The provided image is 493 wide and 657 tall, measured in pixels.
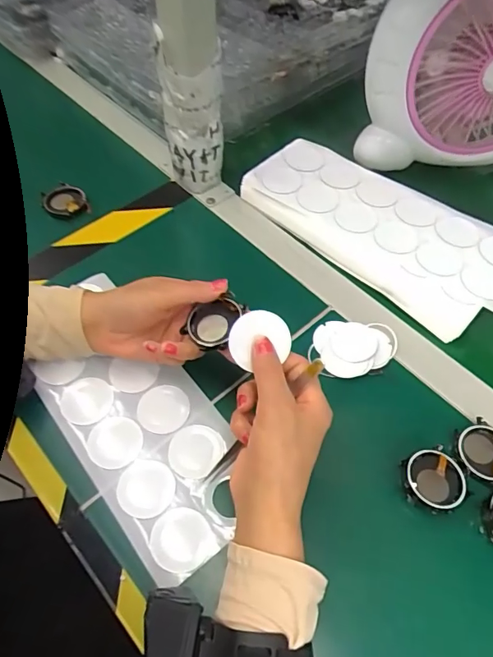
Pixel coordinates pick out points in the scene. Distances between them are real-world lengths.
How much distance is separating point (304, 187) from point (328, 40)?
24.5 centimetres

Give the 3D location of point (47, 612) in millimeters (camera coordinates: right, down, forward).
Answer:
(-197, 280, 461)

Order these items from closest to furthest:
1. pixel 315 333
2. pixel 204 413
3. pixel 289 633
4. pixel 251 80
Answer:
1. pixel 289 633
2. pixel 204 413
3. pixel 315 333
4. pixel 251 80

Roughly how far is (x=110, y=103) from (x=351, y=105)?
1.069ft

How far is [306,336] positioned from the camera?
438mm

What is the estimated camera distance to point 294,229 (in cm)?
50.3

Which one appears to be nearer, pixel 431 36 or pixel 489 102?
pixel 431 36

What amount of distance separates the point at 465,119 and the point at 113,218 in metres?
0.41

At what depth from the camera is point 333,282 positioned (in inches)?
18.66

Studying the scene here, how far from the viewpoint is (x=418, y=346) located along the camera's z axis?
1.432 feet

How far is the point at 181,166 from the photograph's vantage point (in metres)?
0.51

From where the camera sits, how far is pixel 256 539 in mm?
272

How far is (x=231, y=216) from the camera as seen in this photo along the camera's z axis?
0.52m

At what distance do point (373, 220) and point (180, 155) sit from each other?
0.21 metres

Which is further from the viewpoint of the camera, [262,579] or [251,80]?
[251,80]

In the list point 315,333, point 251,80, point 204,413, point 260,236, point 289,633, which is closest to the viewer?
point 289,633

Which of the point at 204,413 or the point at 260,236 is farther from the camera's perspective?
the point at 260,236

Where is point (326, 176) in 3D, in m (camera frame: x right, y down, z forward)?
(0.089, -0.168, 0.516)

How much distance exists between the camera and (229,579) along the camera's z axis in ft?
0.91

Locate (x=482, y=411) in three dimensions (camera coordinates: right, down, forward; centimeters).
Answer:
(20.2, 7.1, 40.0)

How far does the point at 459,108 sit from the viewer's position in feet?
1.69

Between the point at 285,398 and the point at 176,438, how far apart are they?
0.12 metres

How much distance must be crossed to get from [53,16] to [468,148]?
55.7cm
